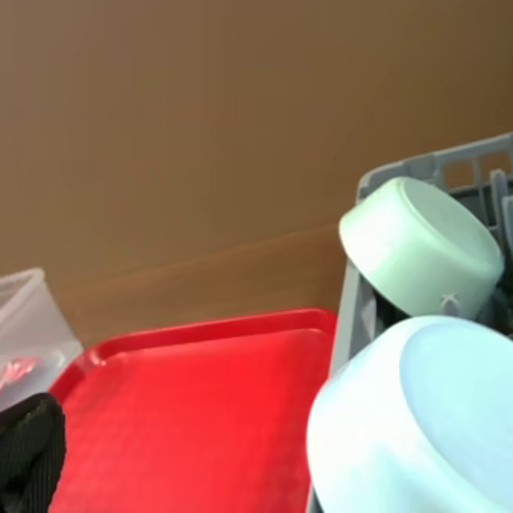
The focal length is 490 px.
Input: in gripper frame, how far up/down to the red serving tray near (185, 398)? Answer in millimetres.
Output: Down by 227mm
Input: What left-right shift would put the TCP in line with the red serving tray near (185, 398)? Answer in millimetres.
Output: Left by 97mm
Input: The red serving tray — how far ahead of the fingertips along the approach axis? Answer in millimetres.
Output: About 253mm
